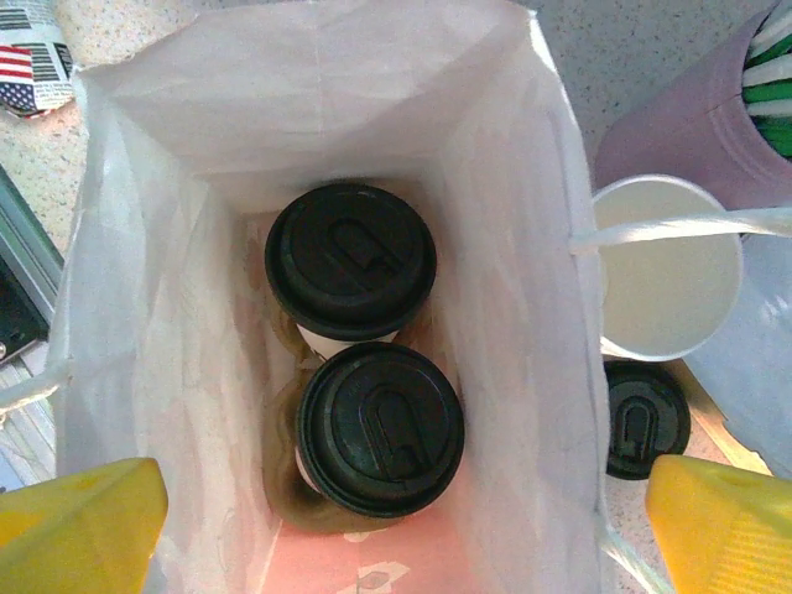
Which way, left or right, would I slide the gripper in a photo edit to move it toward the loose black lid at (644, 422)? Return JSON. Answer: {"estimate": "right"}
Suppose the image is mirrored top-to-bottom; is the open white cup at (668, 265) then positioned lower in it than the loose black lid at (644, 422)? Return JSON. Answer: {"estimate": "yes"}
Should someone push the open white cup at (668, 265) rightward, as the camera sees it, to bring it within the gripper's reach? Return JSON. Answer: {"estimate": "no"}
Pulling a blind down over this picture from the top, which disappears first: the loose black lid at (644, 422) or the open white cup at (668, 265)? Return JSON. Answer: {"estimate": "the open white cup"}
